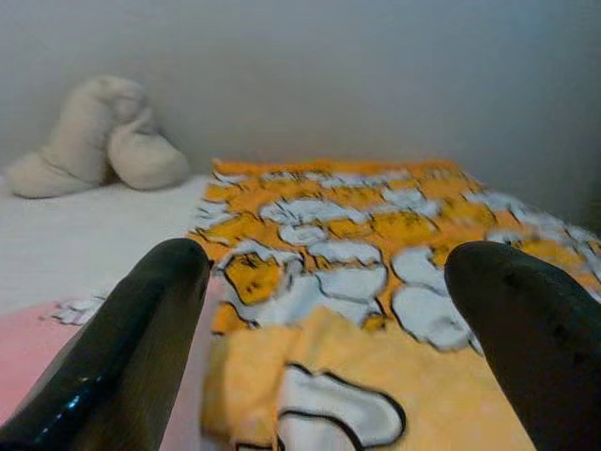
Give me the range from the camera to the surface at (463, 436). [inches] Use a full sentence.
Relative to the camera, the surface at (463, 436) sits at a depth of 10.6 inches.
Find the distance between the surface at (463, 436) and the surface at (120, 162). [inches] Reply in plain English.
Straight-line distance, the surface at (463, 436) to the surface at (120, 162): 39.5 inches.
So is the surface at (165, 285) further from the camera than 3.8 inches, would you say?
No
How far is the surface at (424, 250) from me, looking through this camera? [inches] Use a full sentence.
Along the camera's viewing axis, the surface at (424, 250) is 25.9 inches out.
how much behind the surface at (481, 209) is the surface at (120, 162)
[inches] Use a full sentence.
The additional distance from the camera to the surface at (120, 162), beyond the surface at (481, 209), is 7.6 inches.
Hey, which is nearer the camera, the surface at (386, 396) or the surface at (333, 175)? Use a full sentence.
In the comparison between the surface at (386, 396) and the surface at (333, 175), the closer to the camera is the surface at (386, 396).
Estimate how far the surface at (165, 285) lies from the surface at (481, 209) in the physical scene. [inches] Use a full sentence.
distance from the surface at (481, 209) to the surface at (165, 285) is roughly 33.7 inches
